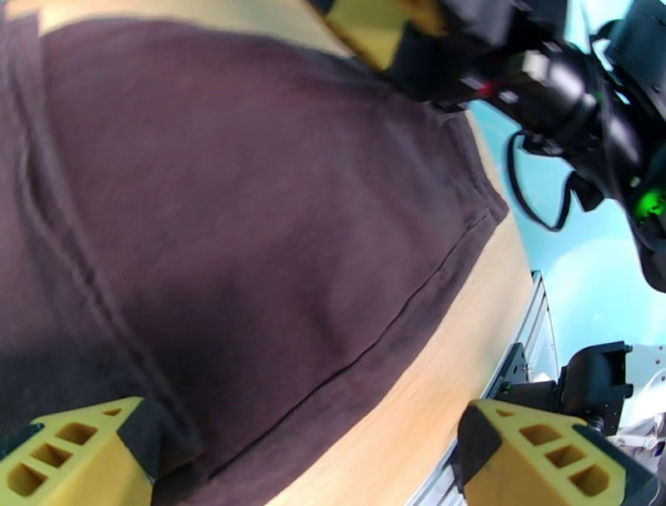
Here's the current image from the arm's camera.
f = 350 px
camera depth of point (126,487): 6.3 cm
camera depth of point (596,306): 45.4 cm
camera depth of point (229,363): 13.9 cm
camera depth of point (62,191): 10.6 cm
camera depth of point (32,159): 9.9 cm
camera depth of point (484,396): 27.9 cm
